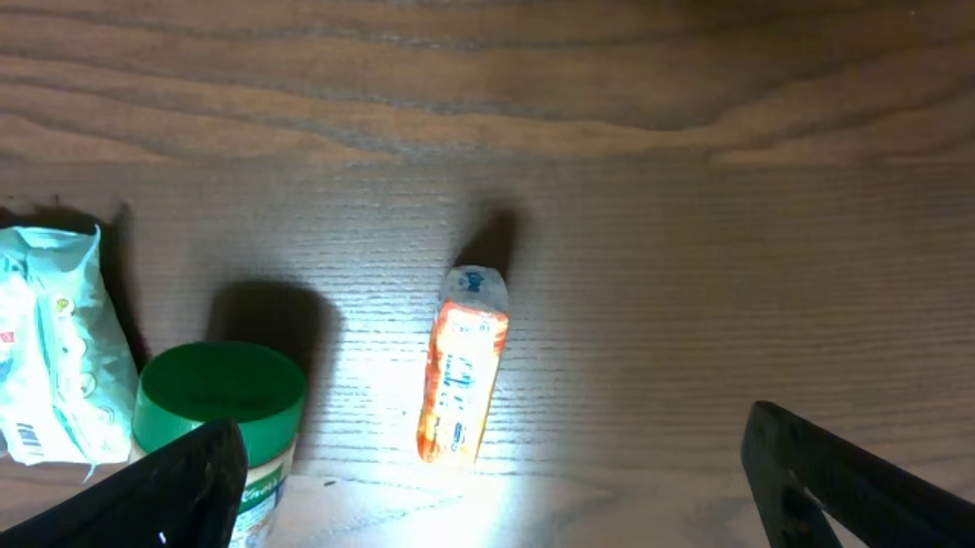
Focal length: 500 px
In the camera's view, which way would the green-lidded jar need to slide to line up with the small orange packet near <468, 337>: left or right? Right.
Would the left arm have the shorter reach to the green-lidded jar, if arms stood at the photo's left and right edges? Yes.
